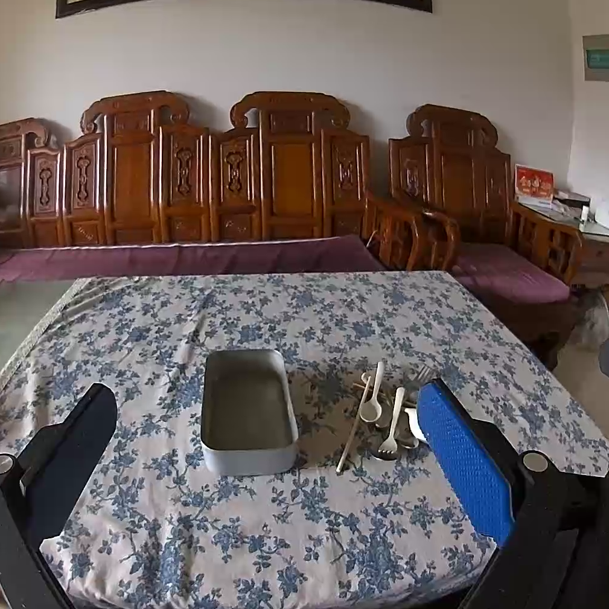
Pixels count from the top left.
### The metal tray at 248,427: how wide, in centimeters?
Roughly 13.7 centimeters.

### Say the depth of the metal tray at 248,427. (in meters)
Roughly 0.505 meters.

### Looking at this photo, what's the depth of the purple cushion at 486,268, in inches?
Roughly 49.6 inches.

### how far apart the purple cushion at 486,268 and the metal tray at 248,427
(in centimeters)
Roughly 118.6 centimeters.

